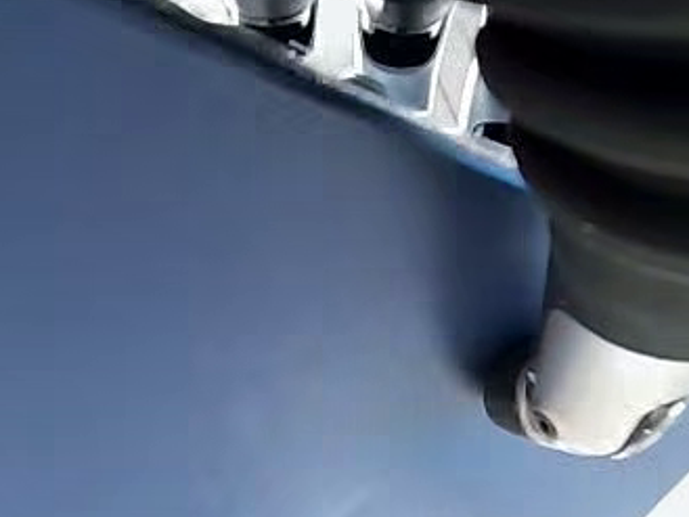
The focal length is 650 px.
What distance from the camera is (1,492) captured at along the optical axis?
0.282 ft

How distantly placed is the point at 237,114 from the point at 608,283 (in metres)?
0.046

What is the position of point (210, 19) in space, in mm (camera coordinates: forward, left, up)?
(78, 15, 26)

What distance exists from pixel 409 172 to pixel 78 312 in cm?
4.6

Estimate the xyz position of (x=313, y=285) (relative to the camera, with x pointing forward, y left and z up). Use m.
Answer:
(0.093, 0.005, -0.004)

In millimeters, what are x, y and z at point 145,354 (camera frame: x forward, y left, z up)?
(87, 27, -13)

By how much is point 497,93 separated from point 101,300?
2.04 inches

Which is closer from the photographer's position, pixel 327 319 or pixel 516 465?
pixel 327 319

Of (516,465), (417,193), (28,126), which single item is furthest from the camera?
(516,465)

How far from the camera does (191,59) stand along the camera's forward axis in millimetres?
72

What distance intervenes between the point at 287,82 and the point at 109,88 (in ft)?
0.063

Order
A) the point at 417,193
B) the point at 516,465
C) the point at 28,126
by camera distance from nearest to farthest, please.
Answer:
the point at 28,126, the point at 417,193, the point at 516,465

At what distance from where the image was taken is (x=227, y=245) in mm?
85

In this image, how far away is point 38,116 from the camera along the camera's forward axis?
71 mm

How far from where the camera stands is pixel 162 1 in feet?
0.232

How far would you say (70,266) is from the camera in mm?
77

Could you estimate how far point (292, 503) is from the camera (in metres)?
0.115

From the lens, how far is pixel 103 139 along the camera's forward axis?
0.245 feet

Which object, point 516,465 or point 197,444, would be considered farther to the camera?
point 516,465

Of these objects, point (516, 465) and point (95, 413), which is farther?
point (516, 465)

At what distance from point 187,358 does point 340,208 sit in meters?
0.030

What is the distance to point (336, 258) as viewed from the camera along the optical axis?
0.092 meters

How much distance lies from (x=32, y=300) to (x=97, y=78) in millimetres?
26
